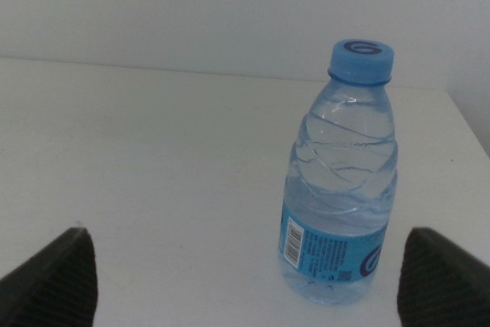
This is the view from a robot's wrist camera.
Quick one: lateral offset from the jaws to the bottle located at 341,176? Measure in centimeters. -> right: 5.6
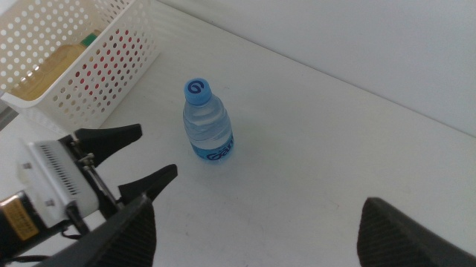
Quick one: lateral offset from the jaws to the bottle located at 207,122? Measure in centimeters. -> left: 4.9
